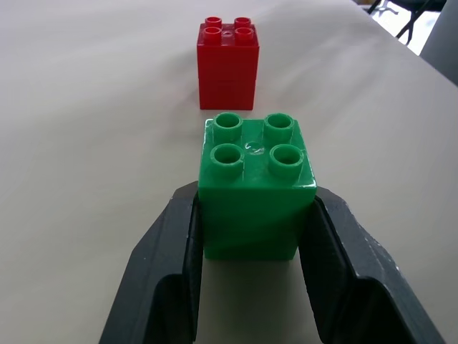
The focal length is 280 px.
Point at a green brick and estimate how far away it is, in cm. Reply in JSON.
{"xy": [258, 184], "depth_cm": 7.3}
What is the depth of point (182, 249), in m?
0.06
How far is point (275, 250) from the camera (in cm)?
8.8
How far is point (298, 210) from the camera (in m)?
0.08
